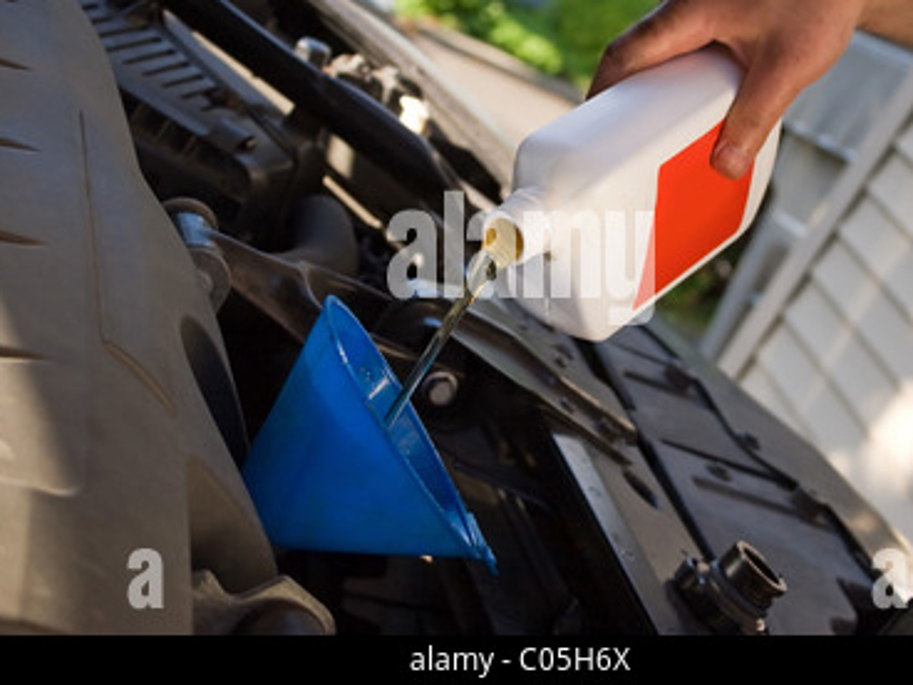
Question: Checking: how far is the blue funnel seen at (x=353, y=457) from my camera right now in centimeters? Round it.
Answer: 77 cm.

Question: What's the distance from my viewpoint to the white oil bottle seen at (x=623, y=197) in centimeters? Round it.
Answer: 85 cm, roughly.

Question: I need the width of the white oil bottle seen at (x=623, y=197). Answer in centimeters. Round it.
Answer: Maybe 11 cm.

